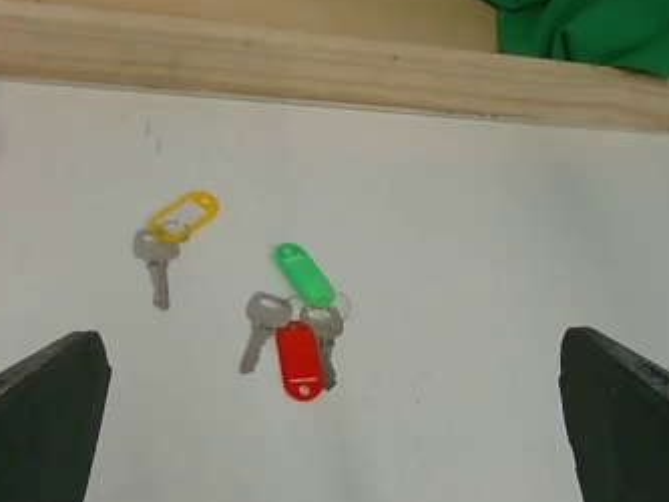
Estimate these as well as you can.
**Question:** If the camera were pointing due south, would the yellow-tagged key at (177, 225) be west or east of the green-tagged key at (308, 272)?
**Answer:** east

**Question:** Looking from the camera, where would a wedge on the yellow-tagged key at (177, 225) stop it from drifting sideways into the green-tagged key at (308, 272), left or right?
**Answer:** right

